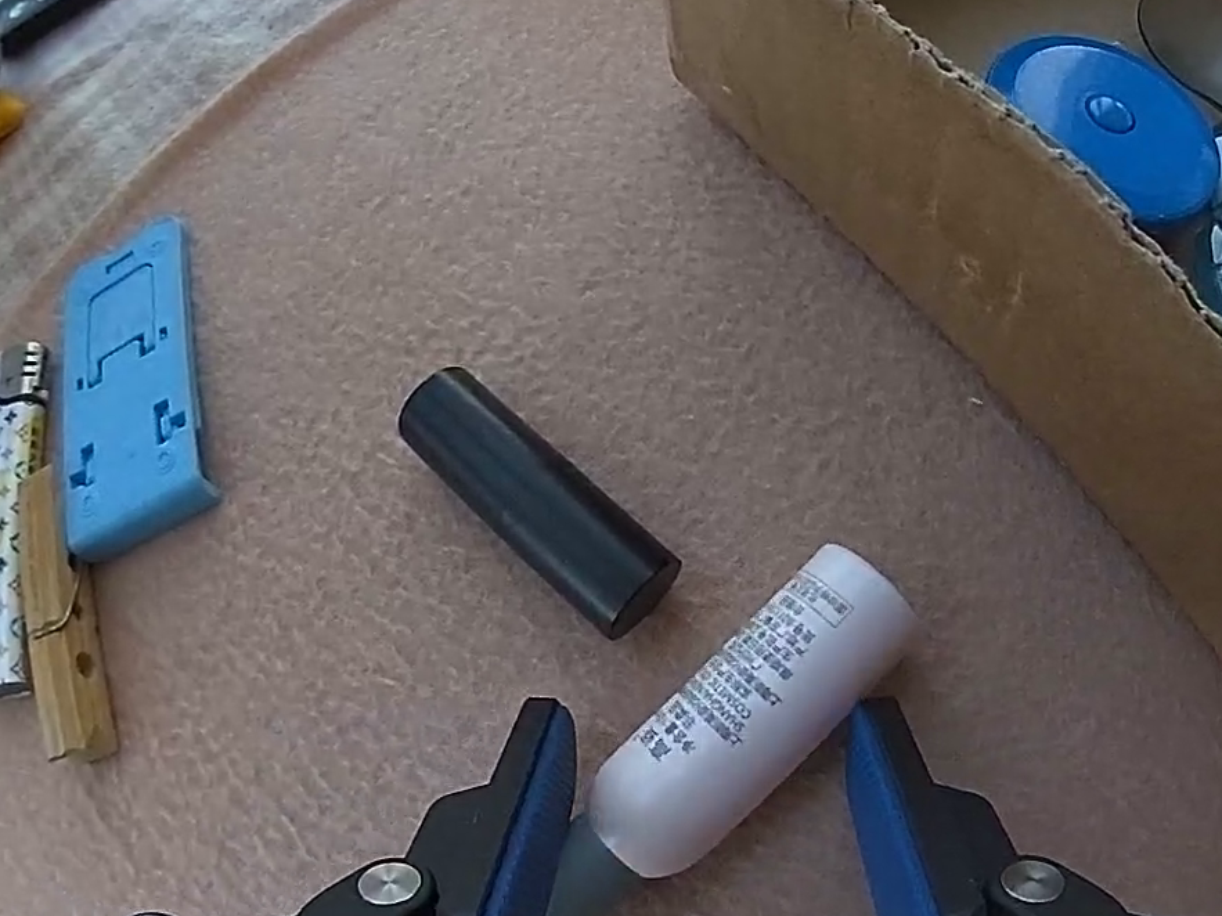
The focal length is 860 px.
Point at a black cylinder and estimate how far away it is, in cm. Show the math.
Pixel: (539, 502)
Edges: (499, 537), (570, 459)
Span in pixels = √((570 - 499)² + (537 - 459)²) = 105 px
Physical span ≈ 1.6 cm
Depth = focal length · physical span / span in pixels = 860 · 1.6 / 105 = 13.1 cm
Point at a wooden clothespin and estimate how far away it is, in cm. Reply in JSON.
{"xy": [68, 641], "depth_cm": 12.7}
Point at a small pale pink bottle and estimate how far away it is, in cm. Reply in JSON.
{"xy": [750, 710], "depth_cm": 11.4}
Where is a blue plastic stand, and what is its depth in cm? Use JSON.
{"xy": [137, 392], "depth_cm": 14.6}
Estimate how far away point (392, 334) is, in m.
0.155
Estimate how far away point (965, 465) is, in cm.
14.2
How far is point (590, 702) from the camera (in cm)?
13.3
